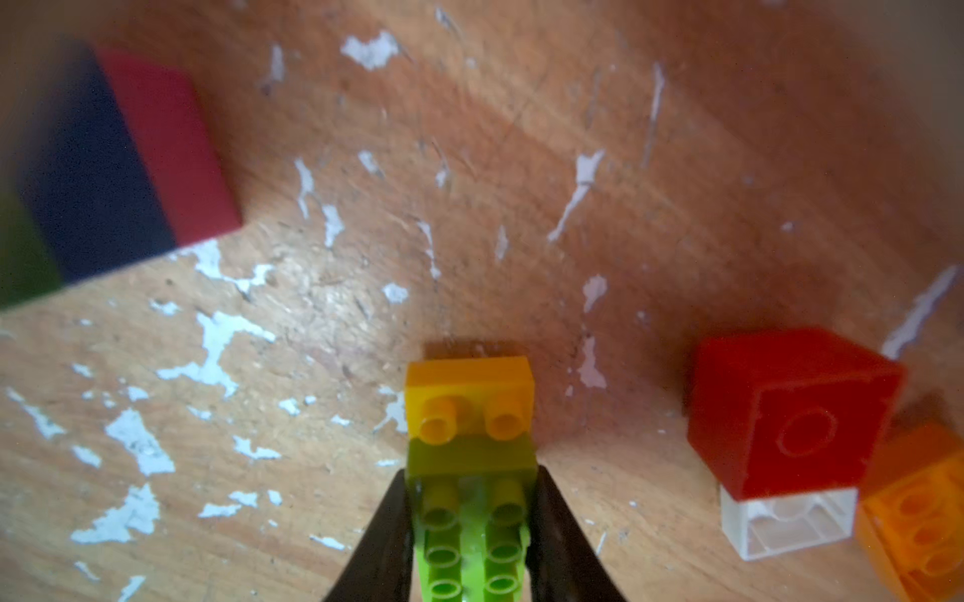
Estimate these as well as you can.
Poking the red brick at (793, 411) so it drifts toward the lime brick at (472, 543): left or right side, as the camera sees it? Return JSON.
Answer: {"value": "right"}
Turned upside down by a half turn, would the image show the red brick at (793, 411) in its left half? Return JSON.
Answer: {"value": "yes"}
